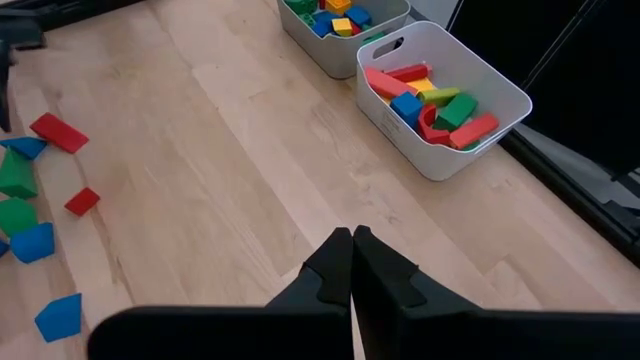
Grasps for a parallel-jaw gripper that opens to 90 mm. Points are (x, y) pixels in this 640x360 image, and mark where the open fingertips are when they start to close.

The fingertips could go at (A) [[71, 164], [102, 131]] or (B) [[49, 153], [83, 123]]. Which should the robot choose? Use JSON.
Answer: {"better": "B", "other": "misses"}

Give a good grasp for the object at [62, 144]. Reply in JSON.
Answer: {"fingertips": [[45, 149], [75, 122]]}

